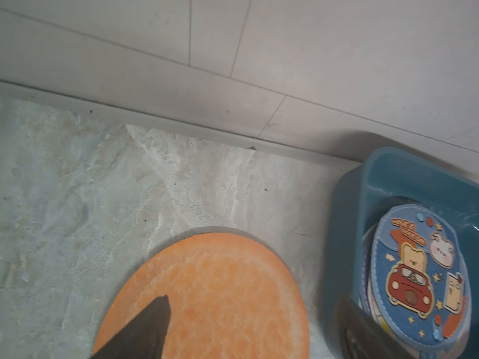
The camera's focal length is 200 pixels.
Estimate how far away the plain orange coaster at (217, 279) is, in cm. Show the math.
True size ≈ 19.2 cm
Edges: (116, 295), (301, 295)
Apparent size = 301 − 116 = 185 px
Distance from the camera = focal length × true size / apparent size = 200 × 19.2 / 185 = 20.8 cm
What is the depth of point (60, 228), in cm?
18.3
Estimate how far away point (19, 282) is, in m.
0.17
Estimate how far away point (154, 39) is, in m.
0.15
